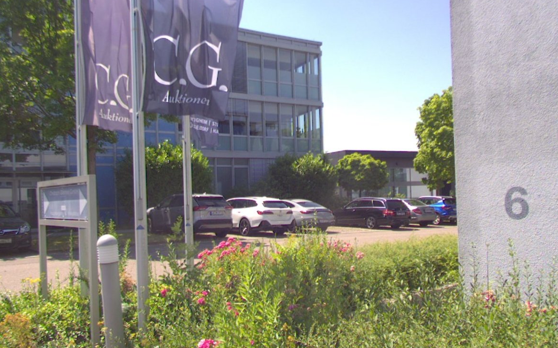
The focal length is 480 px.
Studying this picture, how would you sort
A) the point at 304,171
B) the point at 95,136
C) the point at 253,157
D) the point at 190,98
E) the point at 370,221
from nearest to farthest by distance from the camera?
the point at 190,98 → the point at 95,136 → the point at 370,221 → the point at 304,171 → the point at 253,157

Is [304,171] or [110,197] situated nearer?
[110,197]

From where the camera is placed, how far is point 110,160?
2523cm

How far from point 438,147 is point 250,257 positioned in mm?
24164

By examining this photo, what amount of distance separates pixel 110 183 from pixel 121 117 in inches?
795

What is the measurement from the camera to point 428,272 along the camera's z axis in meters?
9.37

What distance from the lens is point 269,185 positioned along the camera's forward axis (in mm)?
27668

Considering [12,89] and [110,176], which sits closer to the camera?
[12,89]

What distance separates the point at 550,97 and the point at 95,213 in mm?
5127

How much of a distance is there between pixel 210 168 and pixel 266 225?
7448 mm

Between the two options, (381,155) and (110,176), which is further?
(381,155)

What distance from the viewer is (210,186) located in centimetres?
2488

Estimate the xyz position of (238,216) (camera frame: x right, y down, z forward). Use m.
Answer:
(-1.58, 1.65, 18.77)

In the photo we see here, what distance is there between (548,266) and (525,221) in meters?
0.57

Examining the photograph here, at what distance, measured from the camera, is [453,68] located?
6359 mm

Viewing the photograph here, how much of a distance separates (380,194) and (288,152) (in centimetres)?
751

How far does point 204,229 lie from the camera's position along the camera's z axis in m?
16.5

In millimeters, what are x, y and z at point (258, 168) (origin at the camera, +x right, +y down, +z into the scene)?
(-1266, -355, 30502)

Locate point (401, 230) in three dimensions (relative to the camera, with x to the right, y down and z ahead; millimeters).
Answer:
(5884, 2622, 22861)

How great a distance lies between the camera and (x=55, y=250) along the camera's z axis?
13291mm

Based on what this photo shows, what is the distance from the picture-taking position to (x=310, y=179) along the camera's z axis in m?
27.5

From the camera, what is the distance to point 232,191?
29.5m

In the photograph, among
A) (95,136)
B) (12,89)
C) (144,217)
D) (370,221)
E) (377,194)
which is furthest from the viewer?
(377,194)
